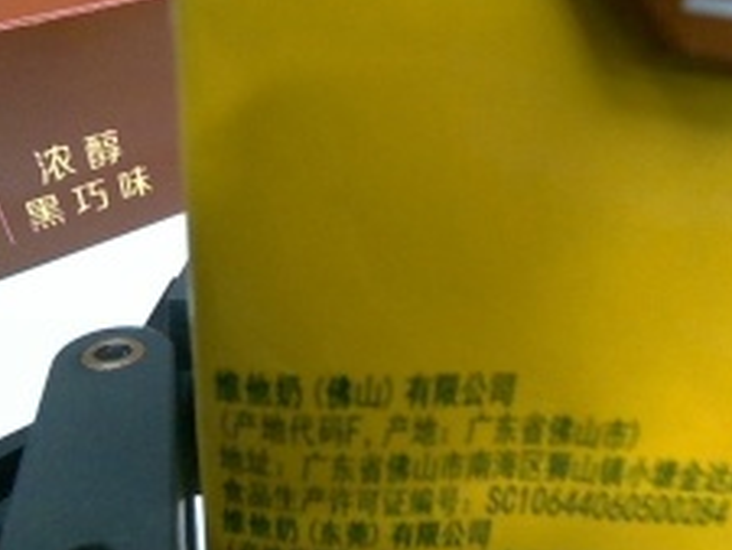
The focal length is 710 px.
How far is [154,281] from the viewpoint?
14.6 cm

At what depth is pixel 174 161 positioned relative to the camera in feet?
0.480

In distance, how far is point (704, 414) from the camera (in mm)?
38

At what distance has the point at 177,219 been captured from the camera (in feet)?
0.514

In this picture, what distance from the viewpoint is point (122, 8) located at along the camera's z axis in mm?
118

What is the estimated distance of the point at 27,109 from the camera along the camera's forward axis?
12.1 cm

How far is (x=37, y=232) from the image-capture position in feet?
0.460

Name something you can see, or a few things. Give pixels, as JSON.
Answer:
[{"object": "carton", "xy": [613, 206]}]
